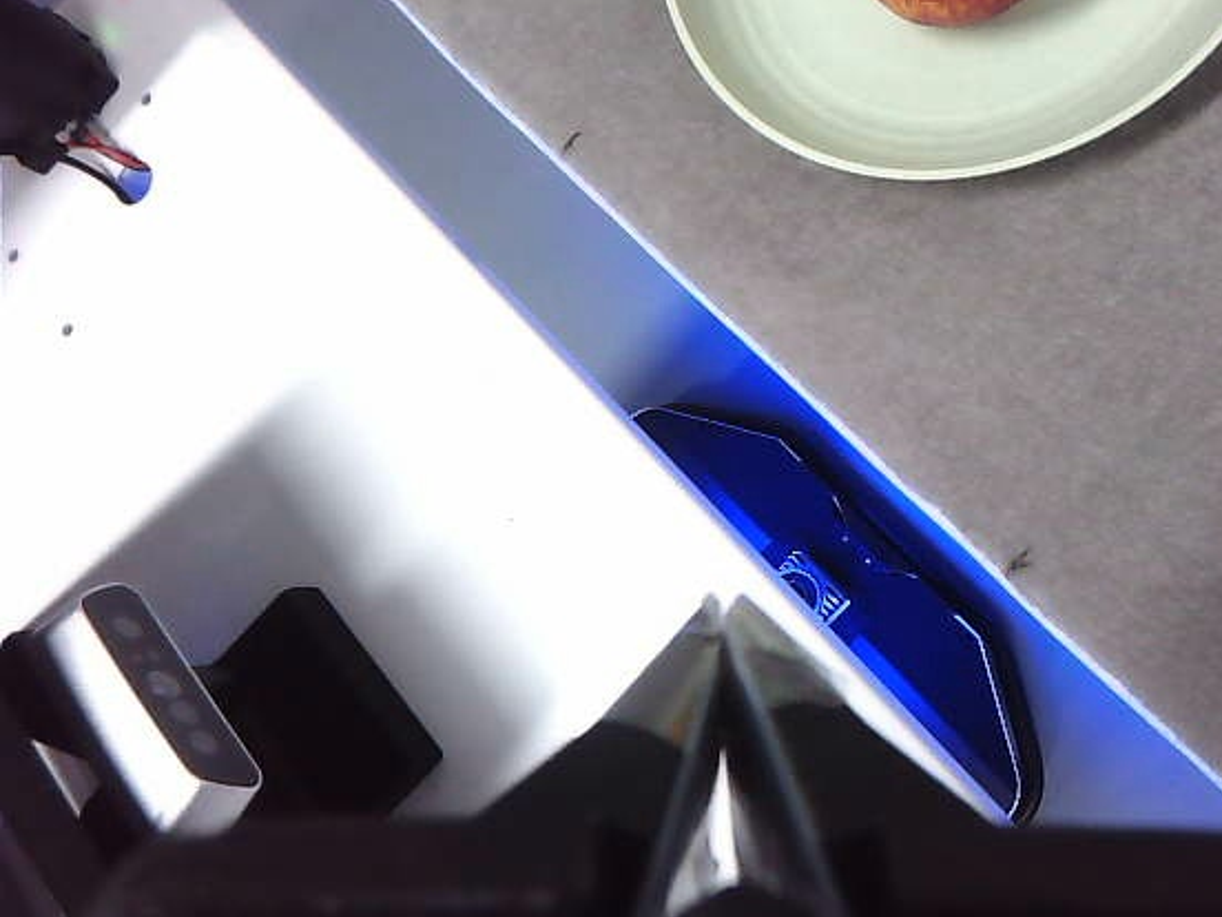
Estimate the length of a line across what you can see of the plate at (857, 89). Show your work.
Real size: about 16.7 cm
Opposite edges: (682, 43), (1218, 43)
Size in pixels = 1218 - 682 = 536 px
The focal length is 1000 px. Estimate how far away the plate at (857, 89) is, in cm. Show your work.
Depth = focal length * real size / size in pixels = 1000 * 16.7 / 536 = 31.2 cm
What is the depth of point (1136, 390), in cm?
30.5
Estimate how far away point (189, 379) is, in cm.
40.5
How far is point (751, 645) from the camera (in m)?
0.117
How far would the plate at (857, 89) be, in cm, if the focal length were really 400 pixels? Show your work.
Depth = focal length * real size / size in pixels = 400 * 16.7 / 536 = 12.5 cm
